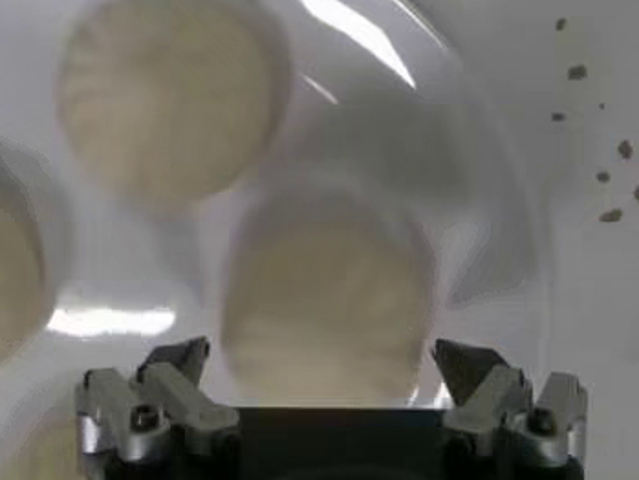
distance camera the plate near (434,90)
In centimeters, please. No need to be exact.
Around 25 cm.
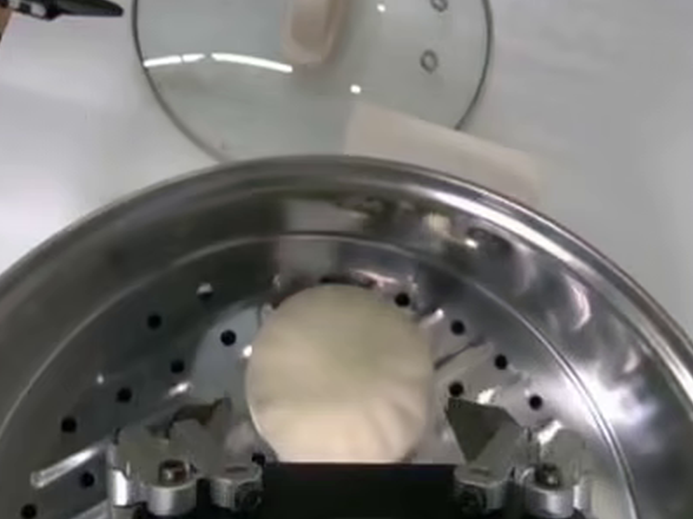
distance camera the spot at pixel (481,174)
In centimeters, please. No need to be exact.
Around 22 cm.
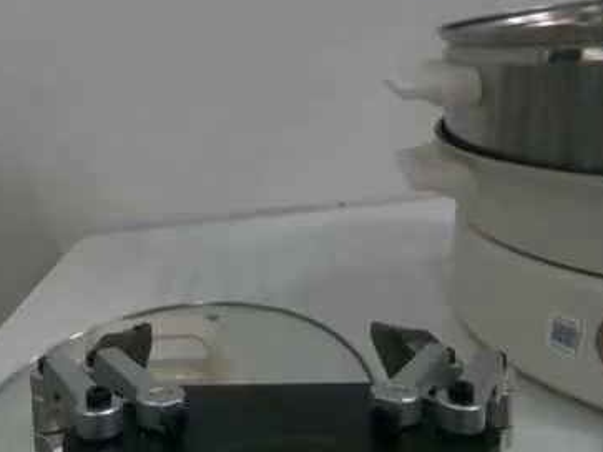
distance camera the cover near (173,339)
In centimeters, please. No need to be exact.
Around 36 cm.
